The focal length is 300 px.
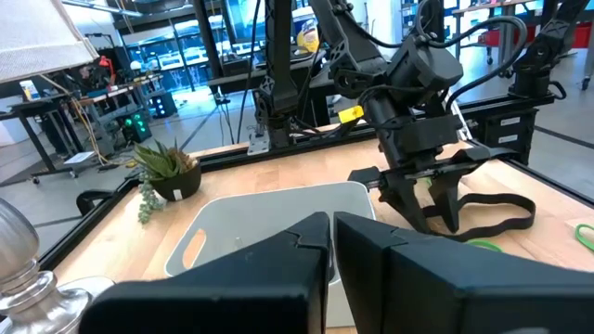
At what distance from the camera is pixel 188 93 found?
4.437 metres

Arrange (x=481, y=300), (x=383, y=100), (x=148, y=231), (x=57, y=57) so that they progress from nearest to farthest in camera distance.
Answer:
1. (x=481, y=300)
2. (x=57, y=57)
3. (x=383, y=100)
4. (x=148, y=231)

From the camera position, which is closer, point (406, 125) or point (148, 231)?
point (406, 125)

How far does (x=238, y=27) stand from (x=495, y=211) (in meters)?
1.032

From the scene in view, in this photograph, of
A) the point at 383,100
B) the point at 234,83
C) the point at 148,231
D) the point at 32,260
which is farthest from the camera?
the point at 234,83

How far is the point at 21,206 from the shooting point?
9.960 ft

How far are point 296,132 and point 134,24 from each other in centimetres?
449.4

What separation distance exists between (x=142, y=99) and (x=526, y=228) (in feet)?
15.261

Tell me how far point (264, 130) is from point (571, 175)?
6.332 feet

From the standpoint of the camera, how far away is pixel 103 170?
3579 millimetres

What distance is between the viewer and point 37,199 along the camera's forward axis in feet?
10.246

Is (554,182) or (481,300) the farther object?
(554,182)

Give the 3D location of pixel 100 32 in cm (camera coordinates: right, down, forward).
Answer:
(-273.0, -189.2, 409.1)

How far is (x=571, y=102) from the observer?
268.6cm

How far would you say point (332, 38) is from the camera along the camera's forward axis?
437mm

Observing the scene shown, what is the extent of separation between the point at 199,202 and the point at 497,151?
53.7cm

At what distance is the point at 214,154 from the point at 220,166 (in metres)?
0.066

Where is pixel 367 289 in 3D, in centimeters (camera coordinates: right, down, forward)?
(1.7, 3.0, 7.7)

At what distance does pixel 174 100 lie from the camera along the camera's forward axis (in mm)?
4364

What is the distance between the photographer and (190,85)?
4395 millimetres

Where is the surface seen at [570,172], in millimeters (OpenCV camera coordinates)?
(1608, 10, 1765)

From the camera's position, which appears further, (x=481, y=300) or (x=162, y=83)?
(x=162, y=83)

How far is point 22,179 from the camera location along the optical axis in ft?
11.523
